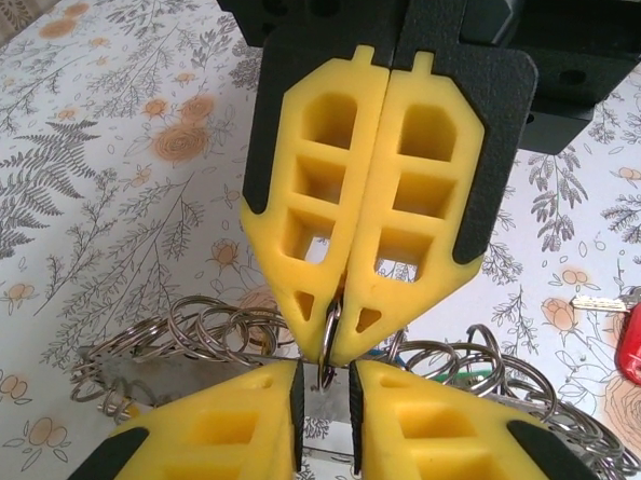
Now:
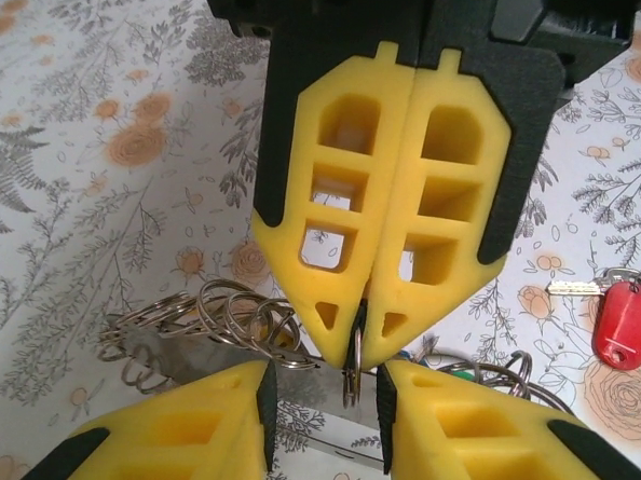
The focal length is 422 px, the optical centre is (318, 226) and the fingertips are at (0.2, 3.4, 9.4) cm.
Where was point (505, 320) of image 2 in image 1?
[528, 330]
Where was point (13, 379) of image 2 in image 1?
[56, 348]
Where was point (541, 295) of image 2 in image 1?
[565, 307]
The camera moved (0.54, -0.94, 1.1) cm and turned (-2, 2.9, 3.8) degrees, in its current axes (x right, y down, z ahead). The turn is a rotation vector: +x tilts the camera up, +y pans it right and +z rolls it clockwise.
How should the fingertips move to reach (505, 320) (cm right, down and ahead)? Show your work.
In image 1: (528, 330)
Lens distortion: small
With the camera's turn undone = (528, 330) rotated by (2, -2.9, -3.8) degrees = (506, 299)
Shift in y = 299 - 320 = -21 px
Pixels from centre = 299 - 226 = 73 px
Depth = (focal length × move down - pixels from centre × move ahead) / shift = (422 × (-0.94) - 73 × 1.1) / (-21) = (-396.68 - 80.3) / (-21) = -476.98 / (-21) = 22.7 cm
Right of the camera = (x - centre x) × depth / focal length = (505 - 318) × 22.7 / 422 = 10.1 cm
Down from the camera = (y - centre y) × depth / focal length = (320 - 226) × 22.7 / 422 = 5.1 cm
Offset = (right, down, depth) - fingertips = (10.1, 5.1, 22.7) - (0.2, 3.4, 9.4) = (9.9, 1.7, 13.3) cm
Is that point where the fingertips would close? no
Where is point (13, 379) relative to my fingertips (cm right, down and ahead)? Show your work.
In image 1: (56, 348)
Lens distortion: small
With the camera's turn undone = (56, 348) rotated by (2, -2.9, -3.8) degrees = (37, 354)
Shift in y = 354 - 379 = -25 px
Pixels from centre = 354 - 226 = 128 px
Depth = (focal length × move down - pixels from centre × move ahead) / shift = (422 × (-0.94) - 128 × 1.1) / (-25) = (-396.68 - 140.8) / (-25) = -537.48 / (-25) = 21.5 cm
Right of the camera ≈ -15.8 cm
Down from the camera ≈ 7.9 cm
Offset = (right, down, depth) - fingertips = (-15.8, 7.9, 21.5) - (0.2, 3.4, 9.4) = (-16.0, 4.5, 12.1) cm
Is that point where the fingertips would close? no
